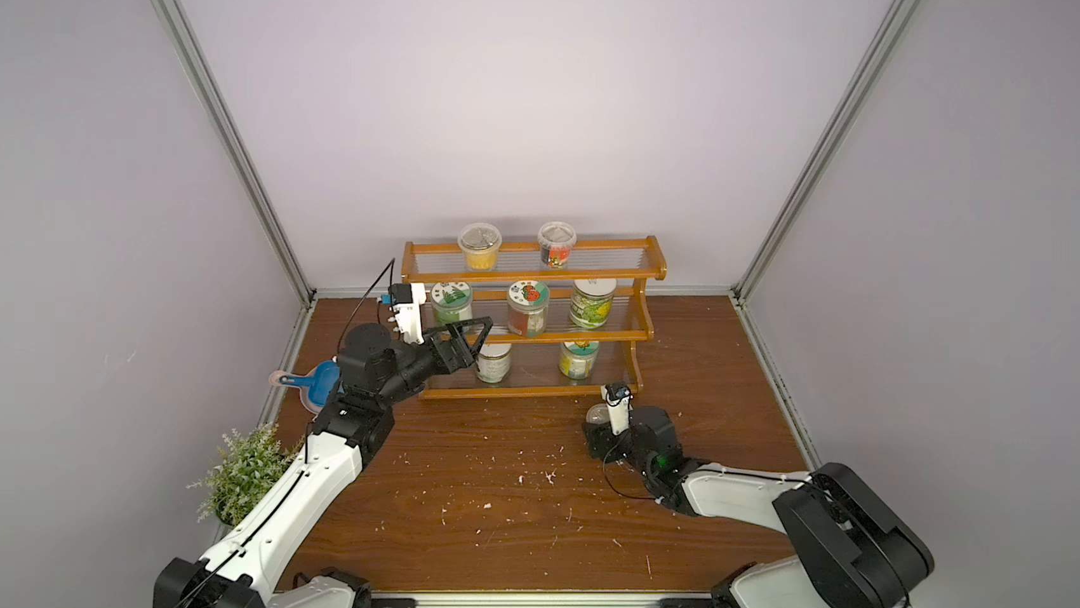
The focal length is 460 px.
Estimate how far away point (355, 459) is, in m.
0.541
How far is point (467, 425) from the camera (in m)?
0.988
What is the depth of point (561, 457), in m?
0.938
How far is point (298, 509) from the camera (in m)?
0.473
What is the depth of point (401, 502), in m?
0.886
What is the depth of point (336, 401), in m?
0.610
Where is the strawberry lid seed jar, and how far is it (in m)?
(528, 299), 0.888 m
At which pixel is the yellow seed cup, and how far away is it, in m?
(479, 241), 0.837 m
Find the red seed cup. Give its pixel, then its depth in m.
(556, 238), 0.841 m
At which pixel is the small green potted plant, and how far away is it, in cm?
(244, 456), 75.7 cm
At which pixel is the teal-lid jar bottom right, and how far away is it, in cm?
(577, 360), 99.4 cm
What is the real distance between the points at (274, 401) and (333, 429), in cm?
61.1
